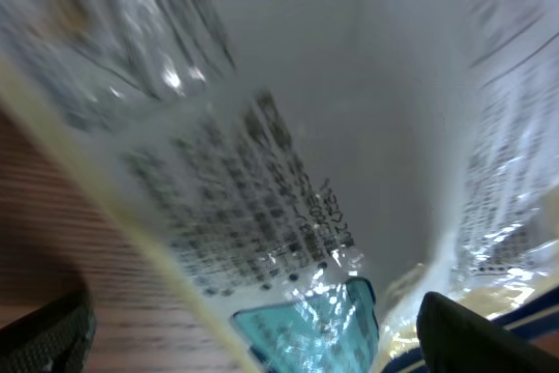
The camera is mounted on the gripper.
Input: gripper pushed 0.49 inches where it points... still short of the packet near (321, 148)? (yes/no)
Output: yes
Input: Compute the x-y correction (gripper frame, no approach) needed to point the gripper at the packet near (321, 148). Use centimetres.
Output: right: 2.1 and up: 3.8
